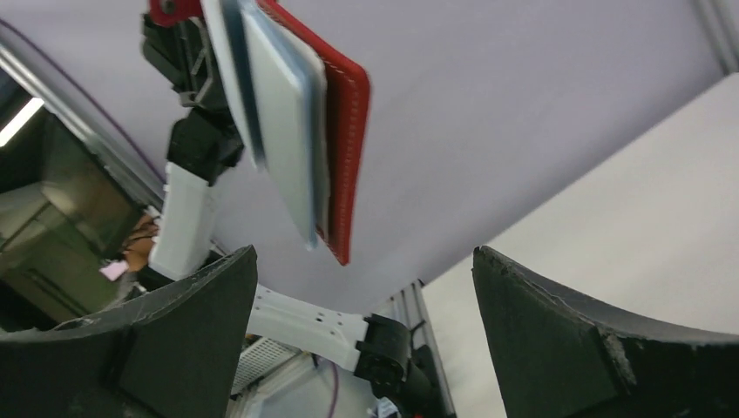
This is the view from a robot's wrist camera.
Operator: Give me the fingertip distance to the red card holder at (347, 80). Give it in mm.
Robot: 69mm.
